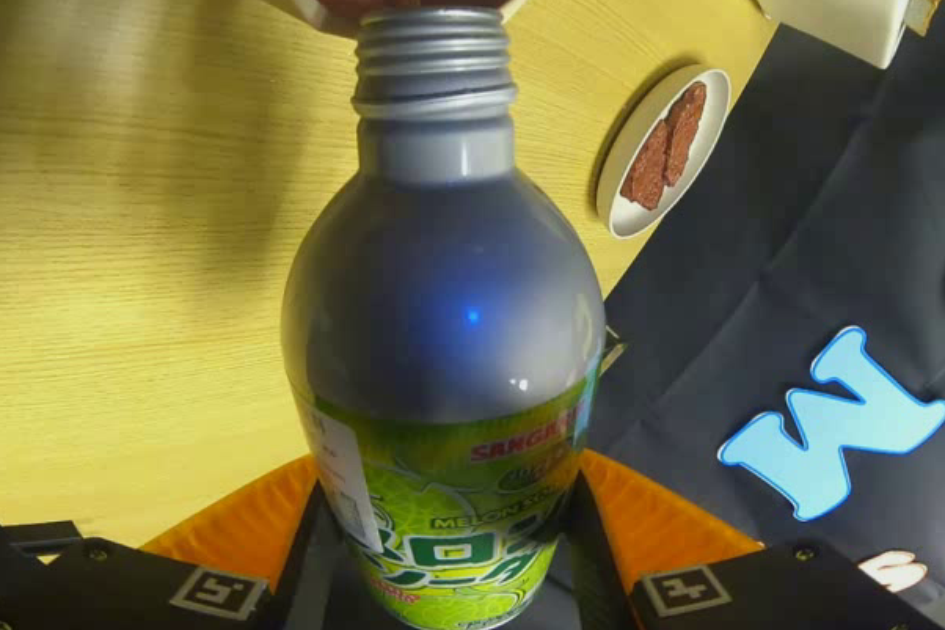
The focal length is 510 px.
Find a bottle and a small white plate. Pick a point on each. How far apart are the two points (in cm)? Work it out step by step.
Bottle: at (441, 330), depth ≈ 7.6 cm
Small white plate: at (652, 107), depth ≈ 38.0 cm
Offset across the image ≈ 21.7 cm
Depth offset = 38.0 - 7.6 = 30.4 cm
Distance = √(offset across the image² + depth offset²) = √(21.7² + 30.4²) = 37.4 cm
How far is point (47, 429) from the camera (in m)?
0.22
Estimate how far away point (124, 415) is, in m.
0.26
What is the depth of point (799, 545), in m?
0.07
